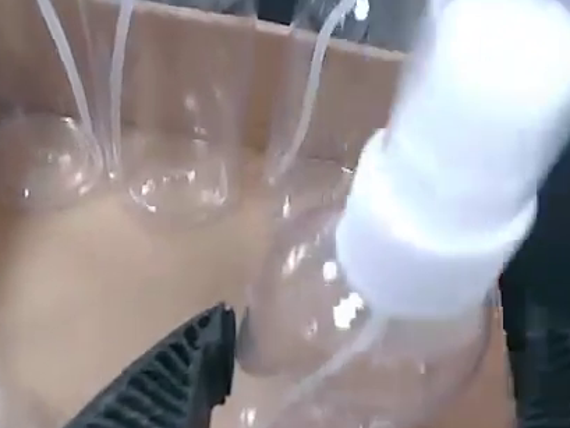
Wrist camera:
Q: What is the Euclidean distance between the surface at (513,279) and the surface at (165,222), in centimeters?
A: 11.8 centimeters
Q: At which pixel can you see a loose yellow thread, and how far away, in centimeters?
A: no loose yellow thread in view
Q: Work out how far the surface at (535,248) is from the camera's viewpoint. Report lengths in centimeters.
A: 21.8 centimeters
Q: Where in the image can you see the box?
A: (103,283)
